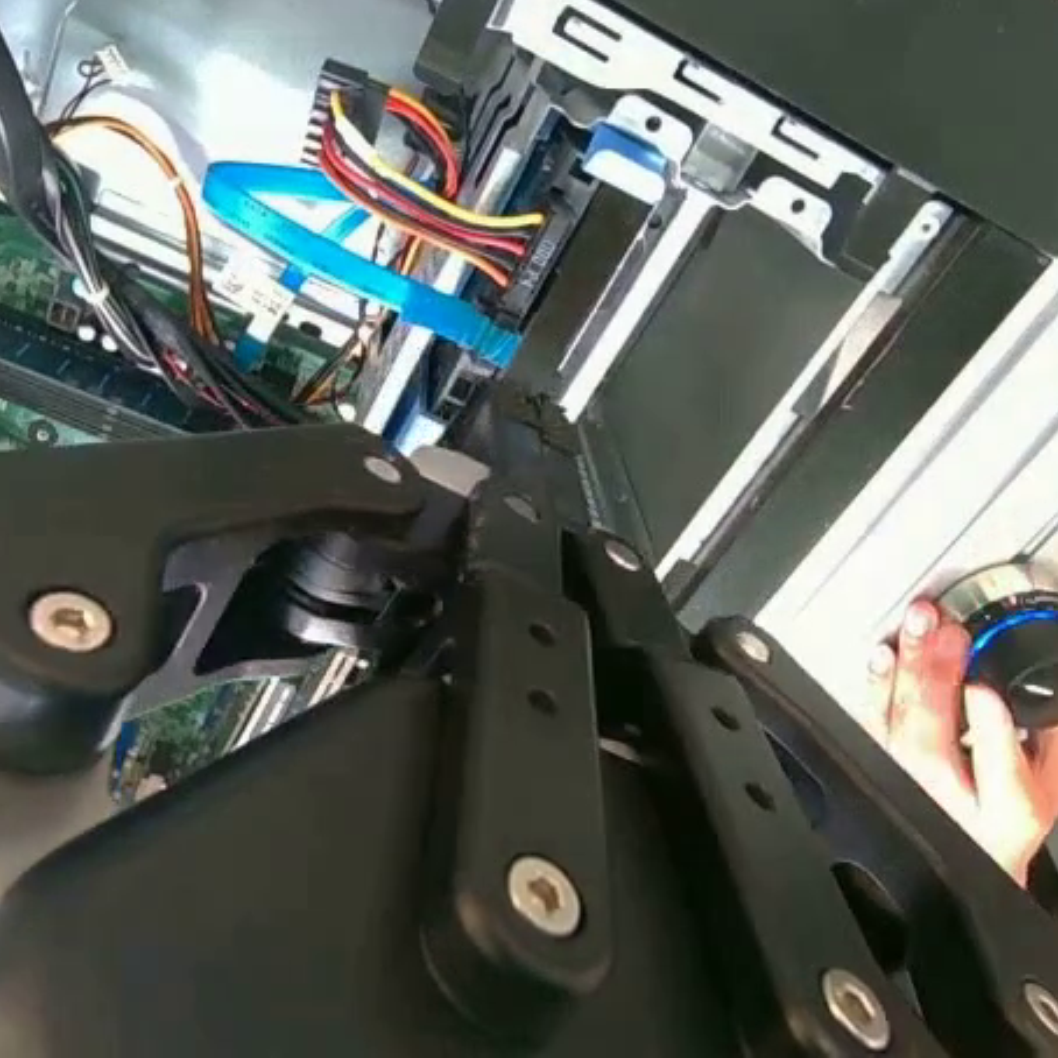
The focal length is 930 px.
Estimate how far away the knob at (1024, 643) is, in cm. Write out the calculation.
Real size ≈ 7.6 cm
Edges: (998, 565), (1052, 723)
Size in the image = √((1052 - 998)² + (723 - 565)²) = 167 px
Distance = focal length · real size / size in the image = 930 · 7.6 / 167 = 42.3 cm
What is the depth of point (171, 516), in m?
0.09
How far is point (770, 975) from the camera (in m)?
0.07
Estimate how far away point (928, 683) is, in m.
0.43
